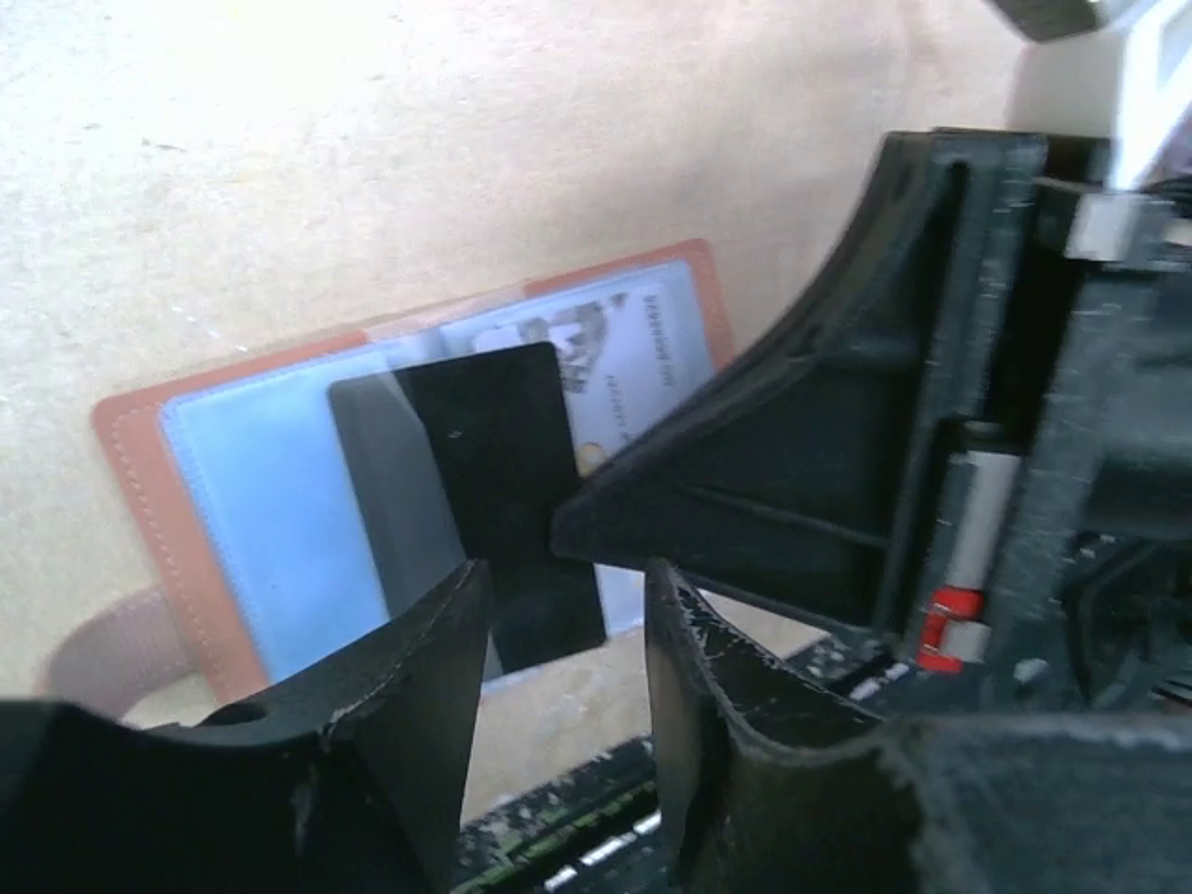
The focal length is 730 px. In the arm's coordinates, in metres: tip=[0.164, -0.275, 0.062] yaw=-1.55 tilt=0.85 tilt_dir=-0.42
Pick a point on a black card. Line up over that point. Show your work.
Black card: at (492, 466)
Spot straight below the gripper: (505, 540)
Offset right in the picture ≈ -0.004 m
Offset up in the picture ≈ 0.019 m
Picture right, in the arm's axes = (cos(yaw), sin(yaw)) = (cos(-1.55), sin(-1.55)) = (0.021, -1.000)
Picture up, in the arm's axes = (-sin(yaw), cos(yaw)) = (1.000, 0.021)
Move = offset right × picture right + offset up × picture up = -0.004 × (0.021, -1.000) + 0.019 × (1.000, 0.021) = (0.019, 0.004) m
Goal = tip + move = (0.164, -0.275) + (0.019, 0.004) = (0.183, -0.271) m
Distance to move = √(0.019² + 0.004²) = 0.019 m
Lined up before the move (within 0.02 m)? 0.019 < 0.02, so yes
